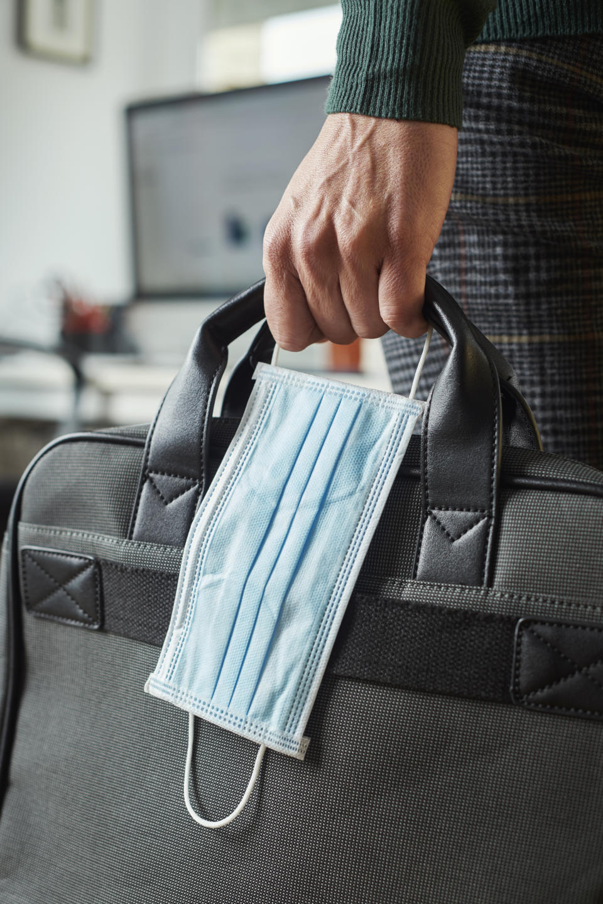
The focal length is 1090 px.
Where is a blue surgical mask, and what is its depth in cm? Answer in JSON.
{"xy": [279, 556], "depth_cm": 48.1}
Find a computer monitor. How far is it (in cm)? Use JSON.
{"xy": [213, 181], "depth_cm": 165.4}
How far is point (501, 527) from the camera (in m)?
0.452
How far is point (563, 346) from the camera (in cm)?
58.3
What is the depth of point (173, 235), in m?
1.753
